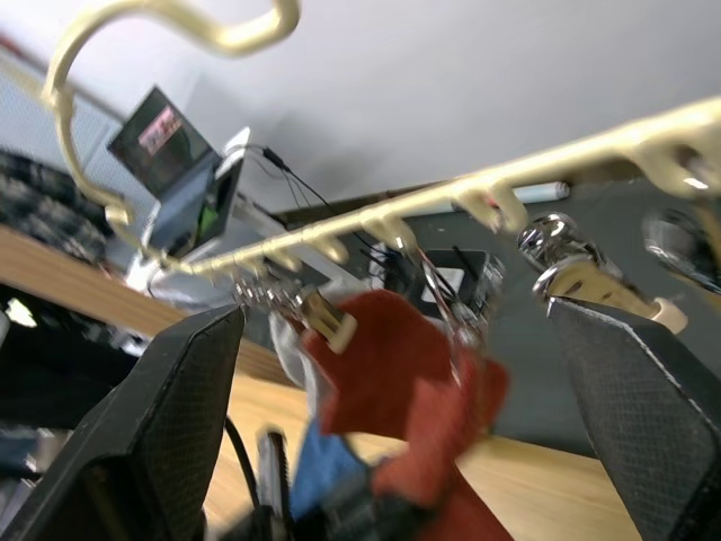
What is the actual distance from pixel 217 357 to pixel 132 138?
141.3 cm

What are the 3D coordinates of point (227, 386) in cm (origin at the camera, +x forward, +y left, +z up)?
(9.3, 2.8, -2.5)

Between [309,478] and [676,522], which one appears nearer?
[676,522]

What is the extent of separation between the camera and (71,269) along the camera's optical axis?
0.440 meters

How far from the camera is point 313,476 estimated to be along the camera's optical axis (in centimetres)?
45.0

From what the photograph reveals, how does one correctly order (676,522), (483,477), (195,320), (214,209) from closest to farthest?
(676,522) < (195,320) < (483,477) < (214,209)

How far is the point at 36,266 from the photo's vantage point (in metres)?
0.421

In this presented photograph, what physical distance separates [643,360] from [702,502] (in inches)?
0.81

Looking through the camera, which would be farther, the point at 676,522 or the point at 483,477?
the point at 483,477

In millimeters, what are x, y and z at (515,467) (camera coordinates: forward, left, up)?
(351, -124, -160)

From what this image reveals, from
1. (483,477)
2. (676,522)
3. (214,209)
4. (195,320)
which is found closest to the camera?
(676,522)

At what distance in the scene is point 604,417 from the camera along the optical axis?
82mm

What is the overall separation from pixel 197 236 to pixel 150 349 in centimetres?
106.1

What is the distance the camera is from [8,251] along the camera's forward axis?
1.338 feet

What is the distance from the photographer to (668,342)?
0.073 m

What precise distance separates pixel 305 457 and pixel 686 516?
444 millimetres

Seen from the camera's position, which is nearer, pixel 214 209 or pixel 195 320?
pixel 195 320

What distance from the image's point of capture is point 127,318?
472mm

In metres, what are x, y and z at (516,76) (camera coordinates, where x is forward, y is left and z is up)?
(0.884, -0.315, 0.389)

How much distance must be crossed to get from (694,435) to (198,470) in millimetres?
76

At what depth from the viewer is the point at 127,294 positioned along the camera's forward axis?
0.474 metres

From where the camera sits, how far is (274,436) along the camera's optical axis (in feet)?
0.595
